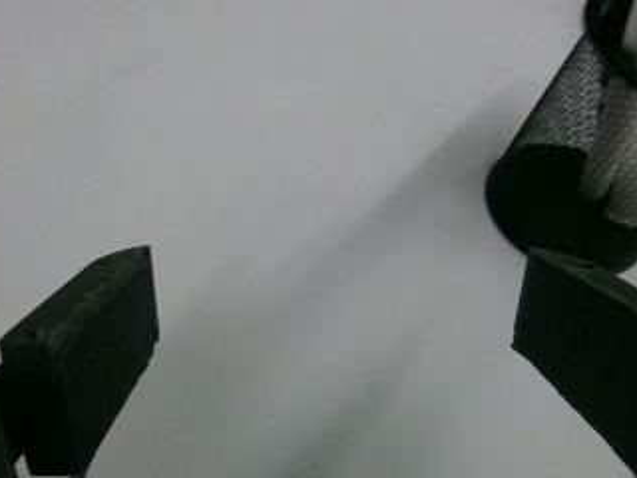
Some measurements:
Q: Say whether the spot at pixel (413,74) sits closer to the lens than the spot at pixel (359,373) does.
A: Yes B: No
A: B: No
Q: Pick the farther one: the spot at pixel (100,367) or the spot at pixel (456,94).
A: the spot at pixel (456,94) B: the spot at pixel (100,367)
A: A: the spot at pixel (456,94)
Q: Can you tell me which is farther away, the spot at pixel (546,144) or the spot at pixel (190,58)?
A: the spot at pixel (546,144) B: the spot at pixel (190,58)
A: B: the spot at pixel (190,58)
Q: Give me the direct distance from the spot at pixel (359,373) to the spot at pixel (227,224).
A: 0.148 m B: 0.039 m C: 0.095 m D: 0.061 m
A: C: 0.095 m
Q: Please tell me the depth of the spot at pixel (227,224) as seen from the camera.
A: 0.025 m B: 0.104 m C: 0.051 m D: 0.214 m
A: D: 0.214 m
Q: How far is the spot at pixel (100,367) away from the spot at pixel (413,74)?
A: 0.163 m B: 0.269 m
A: B: 0.269 m
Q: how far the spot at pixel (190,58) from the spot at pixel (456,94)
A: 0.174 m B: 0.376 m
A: A: 0.174 m
